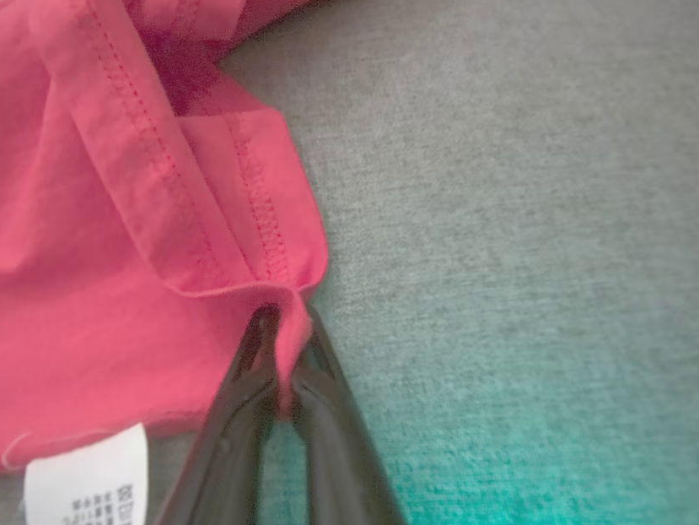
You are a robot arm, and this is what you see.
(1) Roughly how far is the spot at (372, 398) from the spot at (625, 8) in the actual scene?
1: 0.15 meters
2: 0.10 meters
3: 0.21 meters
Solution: 1
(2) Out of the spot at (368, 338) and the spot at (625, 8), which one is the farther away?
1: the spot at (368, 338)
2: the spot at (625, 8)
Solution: 2
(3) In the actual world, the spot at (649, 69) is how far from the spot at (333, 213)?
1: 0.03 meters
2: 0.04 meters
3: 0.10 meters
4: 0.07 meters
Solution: 3
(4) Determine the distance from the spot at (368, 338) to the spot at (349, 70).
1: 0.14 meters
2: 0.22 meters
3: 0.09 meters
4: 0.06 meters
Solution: 3
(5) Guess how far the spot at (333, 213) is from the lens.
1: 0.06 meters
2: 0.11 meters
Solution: 2
